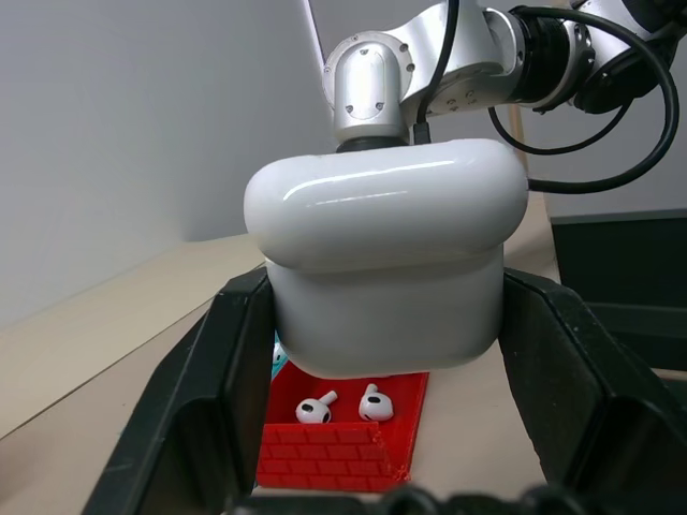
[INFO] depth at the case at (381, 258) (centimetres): 7.7
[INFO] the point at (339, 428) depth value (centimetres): 17.1
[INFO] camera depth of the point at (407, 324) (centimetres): 8.6
